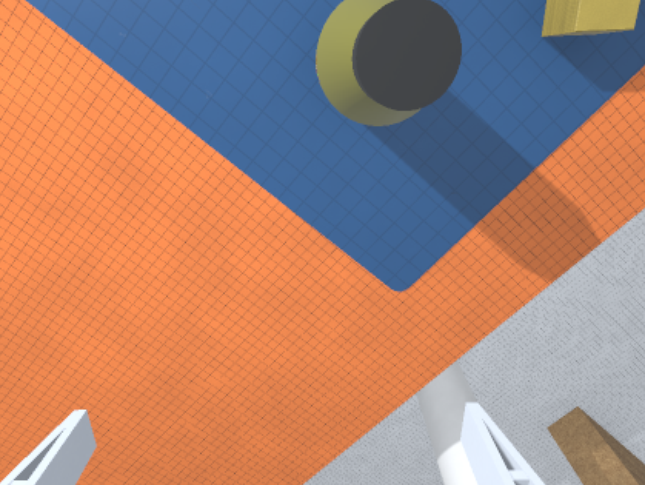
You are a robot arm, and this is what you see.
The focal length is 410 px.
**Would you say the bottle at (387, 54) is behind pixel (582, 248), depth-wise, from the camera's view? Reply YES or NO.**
NO

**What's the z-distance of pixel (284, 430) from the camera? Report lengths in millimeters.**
It's 398 millimeters away.

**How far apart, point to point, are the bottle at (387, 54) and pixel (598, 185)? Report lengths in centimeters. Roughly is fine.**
My estimate is 27 centimeters.

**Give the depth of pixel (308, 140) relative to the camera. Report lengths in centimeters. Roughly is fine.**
The depth is 29 centimeters.

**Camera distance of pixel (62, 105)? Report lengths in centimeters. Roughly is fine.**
Roughly 28 centimeters from the viewpoint.

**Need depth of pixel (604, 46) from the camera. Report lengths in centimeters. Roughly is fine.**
Looks like 27 centimeters.

